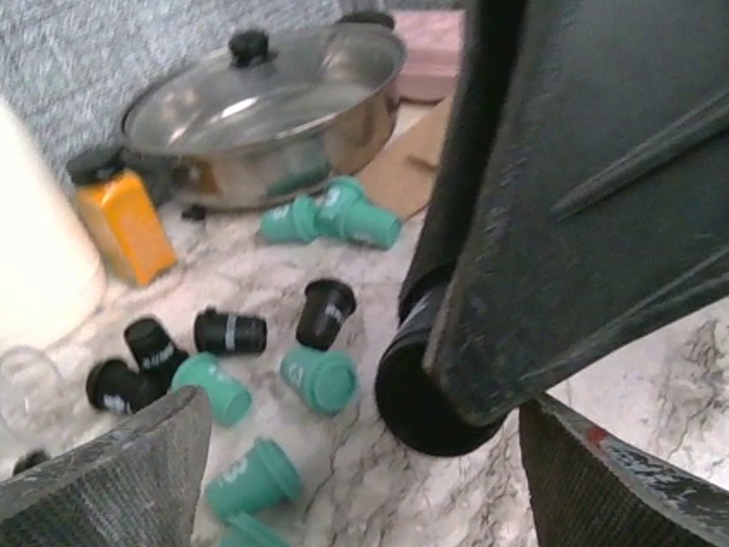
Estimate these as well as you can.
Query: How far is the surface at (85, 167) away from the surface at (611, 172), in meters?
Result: Approx. 0.464 m.
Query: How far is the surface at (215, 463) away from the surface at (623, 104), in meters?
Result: Approx. 0.333 m.
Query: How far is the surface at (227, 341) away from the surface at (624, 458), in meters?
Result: Approx. 0.360 m.
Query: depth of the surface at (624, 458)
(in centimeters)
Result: Approx. 10.0 cm.
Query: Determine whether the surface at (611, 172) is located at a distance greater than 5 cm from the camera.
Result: Yes.
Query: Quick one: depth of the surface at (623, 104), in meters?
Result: Approx. 0.107 m.
